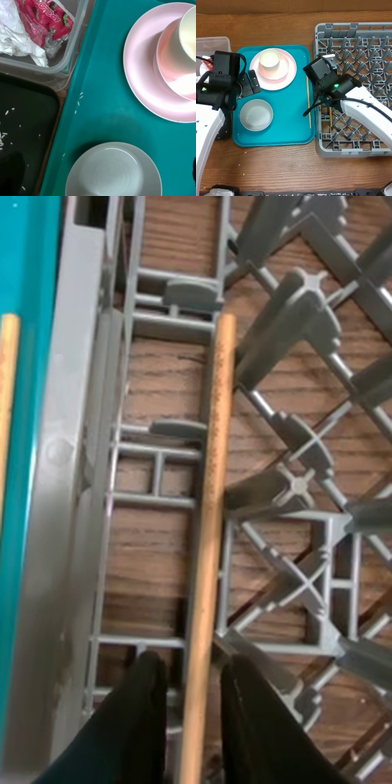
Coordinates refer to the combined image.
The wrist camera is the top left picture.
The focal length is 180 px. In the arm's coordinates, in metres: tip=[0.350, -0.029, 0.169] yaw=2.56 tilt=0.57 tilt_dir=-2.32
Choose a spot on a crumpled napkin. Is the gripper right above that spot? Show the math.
Crumpled napkin: at (6, 40)
Going straight down, the gripper lands at: (97, 132)
Gap right in the image ~ -0.116 m
Gap up in the image ~ 0.115 m
Image right, in the arm's axes = (cos(yaw), sin(yaw)) = (cos(2.56), sin(2.56)) = (-0.836, 0.549)
Image up, in the arm's axes = (-sin(yaw), cos(yaw)) = (-0.549, -0.836)
Move = gap right * image right + gap up * image up = -0.116 * (-0.836, 0.549) + 0.115 * (-0.549, -0.836) = (0.034, -0.160) m
Goal = tip + move = (0.350, -0.029) + (0.034, -0.160) = (0.384, -0.189) m
Length of the move = sqrt(0.034**2 + (-0.160)**2) = 0.164 m
Lined up (within 0.02 m)? 0.164 >= 0.02, so no
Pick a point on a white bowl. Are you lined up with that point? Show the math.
White bowl: at (114, 170)
Going straight down, the gripper lands at: (97, 132)
Gap right in the image ~ 0.026 m
Gap up in the image ~ -0.055 m
Image right, in the arm's axes = (cos(yaw), sin(yaw)) = (cos(2.56), sin(2.56)) = (-0.836, 0.549)
Image up, in the arm's axes = (-sin(yaw), cos(yaw)) = (-0.549, -0.836)
Move = gap right * image right + gap up * image up = 0.026 * (-0.836, 0.549) + (-0.055) * (-0.549, -0.836) = (0.008, 0.060) m
Goal = tip + move = (0.350, -0.029) + (0.008, 0.060) = (0.358, 0.031) m
Length of the move = sqrt(0.008**2 + 0.060**2) = 0.061 m
Lined up (within 0.02 m)? 0.061 >= 0.02, so no
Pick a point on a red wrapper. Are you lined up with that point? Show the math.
Red wrapper: at (41, 22)
Going straight down, the gripper lands at: (97, 132)
Gap right in the image ~ -0.073 m
Gap up in the image ~ 0.136 m
Image right, in the arm's axes = (cos(yaw), sin(yaw)) = (cos(2.56), sin(2.56)) = (-0.836, 0.549)
Image up, in the arm's axes = (-sin(yaw), cos(yaw)) = (-0.549, -0.836)
Move = gap right * image right + gap up * image up = -0.073 * (-0.836, 0.549) + 0.136 * (-0.549, -0.836) = (-0.014, -0.154) m
Goal = tip + move = (0.350, -0.029) + (-0.014, -0.154) = (0.336, -0.183) m
Length of the move = sqrt((-0.014)**2 + (-0.154)**2) = 0.155 m
Lined up (within 0.02 m)? 0.155 >= 0.02, so no
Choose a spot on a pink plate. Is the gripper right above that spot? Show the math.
Pink plate: at (147, 86)
Going straight down, the gripper lands at: (97, 132)
Gap right in the image ~ 0.074 m
Gap up in the image ~ 0.069 m
Image right, in the arm's axes = (cos(yaw), sin(yaw)) = (cos(2.56), sin(2.56)) = (-0.836, 0.549)
Image up, in the arm's axes = (-sin(yaw), cos(yaw)) = (-0.549, -0.836)
Move = gap right * image right + gap up * image up = 0.074 * (-0.836, 0.549) + 0.069 * (-0.549, -0.836) = (-0.100, -0.017) m
Goal = tip + move = (0.350, -0.029) + (-0.100, -0.017) = (0.250, -0.046) m
Length of the move = sqrt((-0.100)**2 + (-0.017)**2) = 0.101 m
Lined up (within 0.02 m)? 0.101 >= 0.02, so no
